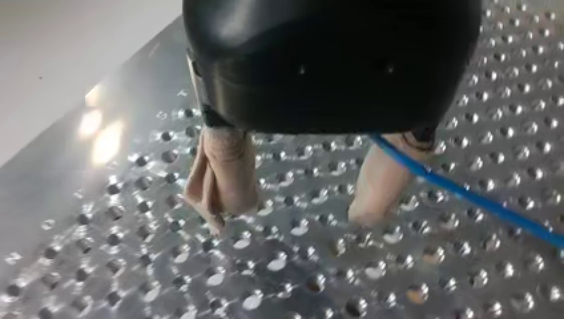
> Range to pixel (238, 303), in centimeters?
Looks like 17.3 centimeters.
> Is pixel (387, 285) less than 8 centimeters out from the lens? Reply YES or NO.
NO
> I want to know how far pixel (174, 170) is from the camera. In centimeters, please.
Somewhere near 21.1 centimeters.
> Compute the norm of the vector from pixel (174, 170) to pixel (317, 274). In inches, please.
Somewhere around 3.6 inches.
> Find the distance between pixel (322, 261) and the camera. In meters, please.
I'd say 0.184 meters.
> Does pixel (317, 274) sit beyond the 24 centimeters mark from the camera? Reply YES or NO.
NO
